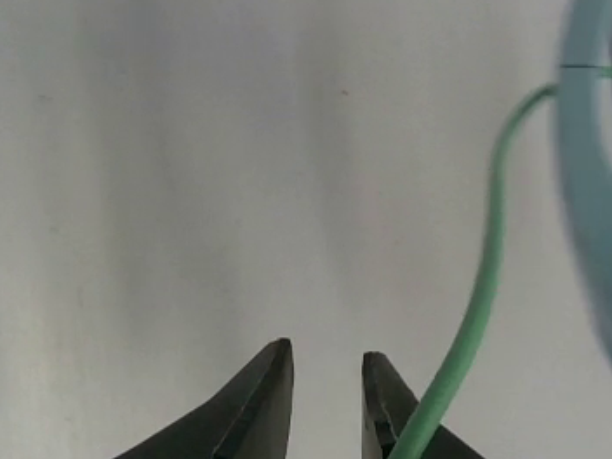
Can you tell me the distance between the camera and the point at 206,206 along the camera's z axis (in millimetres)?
399

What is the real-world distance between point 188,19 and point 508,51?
0.27 meters

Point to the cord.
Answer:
(482,282)

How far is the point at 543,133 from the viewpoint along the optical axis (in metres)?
0.56

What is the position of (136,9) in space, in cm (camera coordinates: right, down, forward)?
(-9.2, -12.0, 39.2)

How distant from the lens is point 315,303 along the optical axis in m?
0.43

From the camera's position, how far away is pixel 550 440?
0.53 meters

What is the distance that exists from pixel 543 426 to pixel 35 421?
382 mm

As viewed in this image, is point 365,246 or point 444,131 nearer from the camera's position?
point 365,246

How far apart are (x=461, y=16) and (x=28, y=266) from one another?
1.185 ft

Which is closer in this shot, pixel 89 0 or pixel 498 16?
pixel 89 0

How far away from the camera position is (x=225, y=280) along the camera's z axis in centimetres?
39.9

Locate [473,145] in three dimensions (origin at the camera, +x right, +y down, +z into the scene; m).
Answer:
(0.128, -0.064, 0.518)

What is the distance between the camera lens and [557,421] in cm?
53.7

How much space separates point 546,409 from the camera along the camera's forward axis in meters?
0.53

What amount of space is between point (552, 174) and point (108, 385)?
393mm

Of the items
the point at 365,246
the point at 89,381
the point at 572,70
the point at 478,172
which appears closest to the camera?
the point at 572,70

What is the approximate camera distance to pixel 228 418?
0.10 metres
